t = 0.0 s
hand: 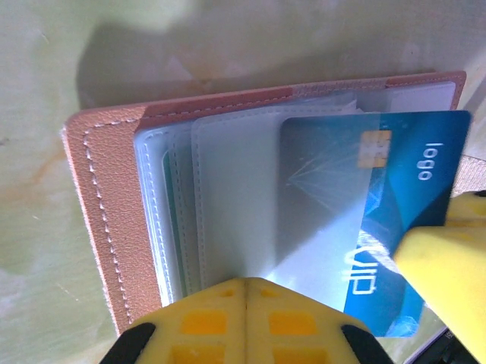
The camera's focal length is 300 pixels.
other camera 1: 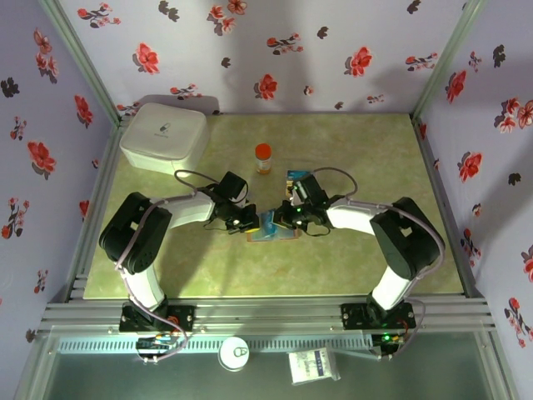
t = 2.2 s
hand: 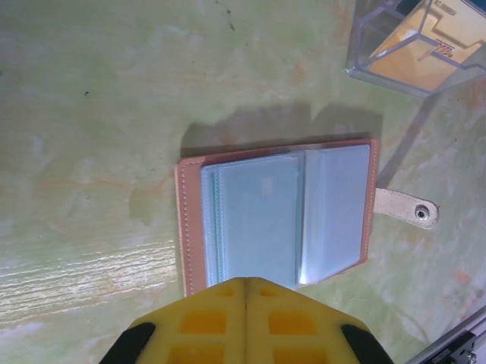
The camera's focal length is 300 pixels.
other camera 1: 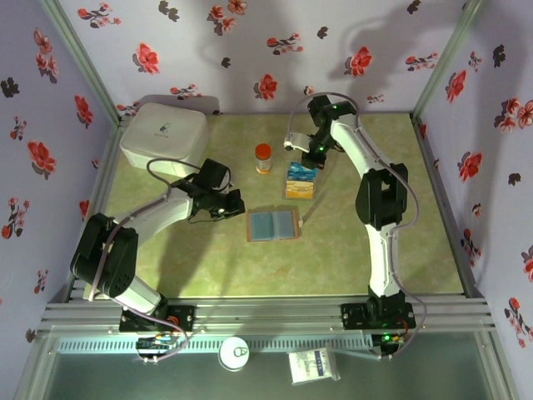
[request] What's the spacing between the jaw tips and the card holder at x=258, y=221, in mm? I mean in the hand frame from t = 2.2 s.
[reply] 80
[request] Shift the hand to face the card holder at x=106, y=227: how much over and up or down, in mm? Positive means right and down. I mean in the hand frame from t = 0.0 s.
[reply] [-32, -30]
